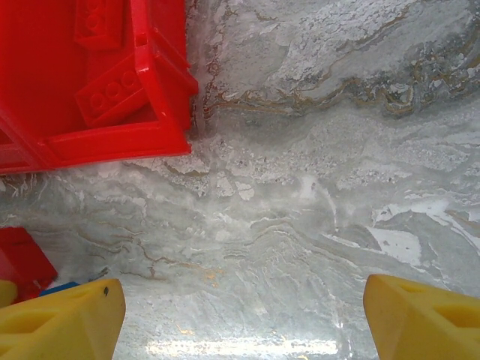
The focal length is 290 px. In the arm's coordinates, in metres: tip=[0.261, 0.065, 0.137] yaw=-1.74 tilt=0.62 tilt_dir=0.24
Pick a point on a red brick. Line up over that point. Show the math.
Red brick: at (22, 259)
Going straight down, the gripper lands at: (290, 248)
Error right in the picture ≈ -0.226 m
Error up in the picture ≈ -0.008 m
Picture right, in the arm's axes = (cos(yaw), sin(yaw)) = (cos(-1.74), sin(-1.74)) = (-0.168, -0.986)
Picture up, in the arm's axes = (-sin(yaw), cos(yaw)) = (0.986, -0.168)
Move = error right × picture right + error up × picture up = -0.226 × (-0.168, -0.986) + (-0.008) × (0.986, -0.168) = (0.030, 0.224) m
Goal = tip + move = (0.261, 0.065) + (0.030, 0.224) = (0.291, 0.289) m
Length of the move = √(0.030² + 0.224²) = 0.226 m
Lined up before the move (within 0.02 m)? 0.226 ≥ 0.02, so no
